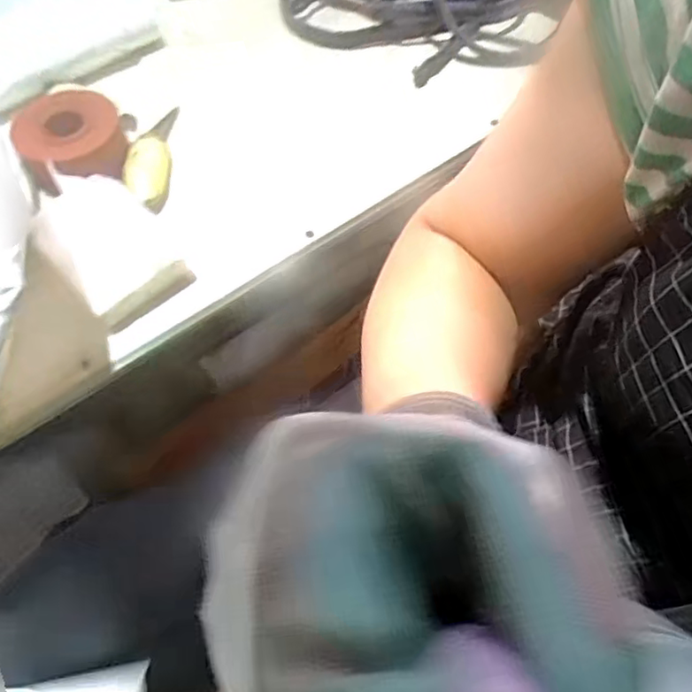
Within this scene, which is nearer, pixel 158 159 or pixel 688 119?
pixel 688 119

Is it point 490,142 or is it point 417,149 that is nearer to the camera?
point 490,142

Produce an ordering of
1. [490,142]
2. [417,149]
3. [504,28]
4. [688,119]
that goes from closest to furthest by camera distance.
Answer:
[688,119], [490,142], [504,28], [417,149]

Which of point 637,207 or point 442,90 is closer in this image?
point 637,207

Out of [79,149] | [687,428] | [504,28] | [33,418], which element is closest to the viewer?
[687,428]

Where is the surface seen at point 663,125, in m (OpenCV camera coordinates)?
(0.109, -0.076, 0.208)

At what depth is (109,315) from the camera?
0.488m

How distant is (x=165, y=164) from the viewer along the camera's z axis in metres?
0.591

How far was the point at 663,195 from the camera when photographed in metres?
0.229

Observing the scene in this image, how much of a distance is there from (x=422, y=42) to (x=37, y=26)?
0.623 m

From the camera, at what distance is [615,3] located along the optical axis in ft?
0.706

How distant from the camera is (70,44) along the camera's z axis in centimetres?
95.9

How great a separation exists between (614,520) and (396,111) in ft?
2.297

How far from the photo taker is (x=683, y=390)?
0.236 meters

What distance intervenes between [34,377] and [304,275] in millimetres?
254

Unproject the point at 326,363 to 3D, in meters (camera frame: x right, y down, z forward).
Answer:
(-0.028, 0.025, 0.876)

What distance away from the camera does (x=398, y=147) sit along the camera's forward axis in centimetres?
97.5

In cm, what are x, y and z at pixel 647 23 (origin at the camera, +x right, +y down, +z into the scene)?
(10.4, -11.1, 20.9)

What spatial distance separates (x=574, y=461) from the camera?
1.193ft

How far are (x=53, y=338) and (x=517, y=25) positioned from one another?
2.021 feet

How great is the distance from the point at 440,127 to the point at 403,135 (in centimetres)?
5.7

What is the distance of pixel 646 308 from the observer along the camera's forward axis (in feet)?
0.812

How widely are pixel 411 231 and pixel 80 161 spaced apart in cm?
38.6
